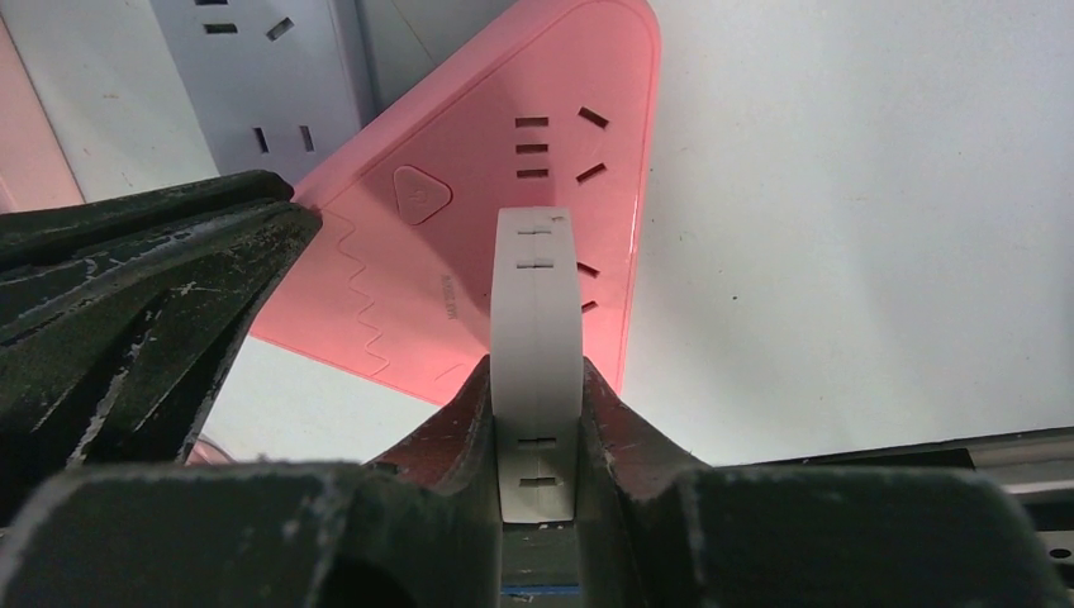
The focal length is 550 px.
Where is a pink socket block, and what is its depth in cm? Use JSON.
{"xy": [516, 132], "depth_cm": 12.3}
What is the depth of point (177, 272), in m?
0.107
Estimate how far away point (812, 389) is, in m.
0.196
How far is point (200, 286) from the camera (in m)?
0.112
